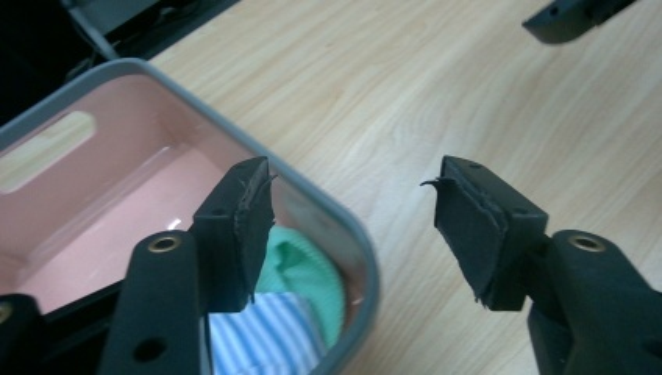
The blue-striped cloth at (266, 328) is how far from the camera (metres)? Answer: 0.182
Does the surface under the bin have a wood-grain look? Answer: Yes, it does.
Let me check the distance from the blue-striped cloth at (266, 328) to pixel (406, 72). Use metres. Answer: 0.247
Depth of pixel (531, 139) from the viewer (metres)? Answer: 0.246
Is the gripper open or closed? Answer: Open
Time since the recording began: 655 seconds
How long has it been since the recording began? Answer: 655 seconds
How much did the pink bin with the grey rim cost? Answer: I can't tell its price from the photo.
Compare the depth of pixel (75, 285) and the green cloth at (305, 274). Which is farther? Answer: pixel (75, 285)
